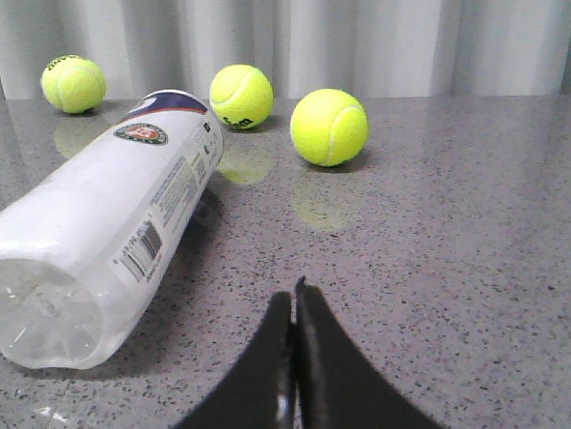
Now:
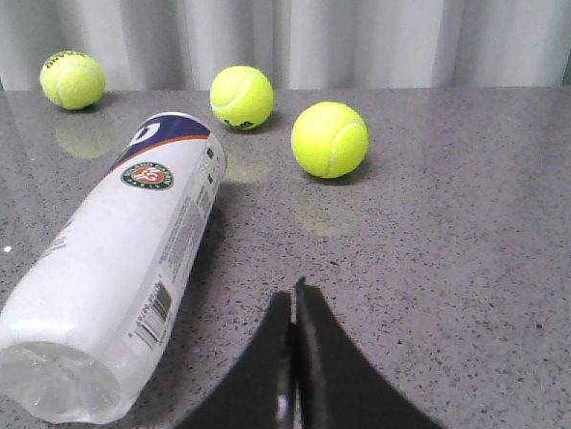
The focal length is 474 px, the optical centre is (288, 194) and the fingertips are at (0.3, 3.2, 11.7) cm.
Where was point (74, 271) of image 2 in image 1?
[60, 198]
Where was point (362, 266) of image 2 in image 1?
[363, 238]
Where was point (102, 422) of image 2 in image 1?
[82, 367]
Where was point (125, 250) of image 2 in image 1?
[114, 187]
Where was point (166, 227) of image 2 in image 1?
[159, 175]
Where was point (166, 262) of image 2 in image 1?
[157, 206]
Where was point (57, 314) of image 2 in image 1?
[37, 233]
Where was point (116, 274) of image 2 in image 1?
[103, 204]
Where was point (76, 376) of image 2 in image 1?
[56, 309]
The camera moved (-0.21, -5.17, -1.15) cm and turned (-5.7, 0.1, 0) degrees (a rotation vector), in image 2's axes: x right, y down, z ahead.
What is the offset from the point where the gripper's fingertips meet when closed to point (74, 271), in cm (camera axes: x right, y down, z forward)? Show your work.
Same point in image 1: (60, 198)
Lens distortion: small
Without the rotation = (60, 198) rotated by (5.7, -0.1, 0) degrees = (58, 151)
Shift in y = 151 − 271 = -120 px
Pixels from centre = 151 − 194 = -43 px
Depth = (focal length × move down − pixels from centre × move ahead) ÷ shift = (474 × (-5.17) − (-43) × (-1.15)) ÷ (-120) = (-2450.58 − 49.45) ÷ (-120) = -2500.03 ÷ (-120) = 20.8 cm
Right of the camera = (x − centre x) × depth ÷ focal length = (74 − 288) × 20.8 ÷ 474 = -9.4 cm
Down from the camera = (y − centre y) × depth ÷ focal length = (271 − 194) × 20.8 ÷ 474 = 3.4 cm
From the fingertips = (right, down, depth) − fingertips = (-9.4, 3.4, 20.8) − (0.3, 3.2, 11.7) = (-9.7, 0.2, 9.1) cm
Between the fingers? no
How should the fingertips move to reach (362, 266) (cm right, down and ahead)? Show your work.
Same point in image 1: (363, 238)
Lens distortion: small
Without the rotation = (363, 238) rotated by (5.7, -0.1, 0) degrees = (362, 191)
Shift in y = 191 − 266 = -75 px
Pixels from centre = 191 − 194 = -3 px
Depth = (focal length × move down − pixels from centre × move ahead) ÷ shift = (474 × (-5.17) − (-3) × (-1.15)) ÷ (-75) = (-2450.58 − 3.45) ÷ (-75) = -2454.03 ÷ (-75) = 32.7 cm
Right of the camera = (x − centre x) × depth ÷ focal length = (362 − 288) × 32.7 ÷ 474 = 5.1 cm
Down from the camera = (y − centre y) × depth ÷ focal length = (266 − 194) × 32.7 ÷ 474 = 5.0 cm
From the fingertips = (right, down, depth) − fingertips = (5.1, 5.0, 32.7) − (0.3, 3.2, 11.7) = (4.8, 1.8, 21.0) cm
Between the fingers? no
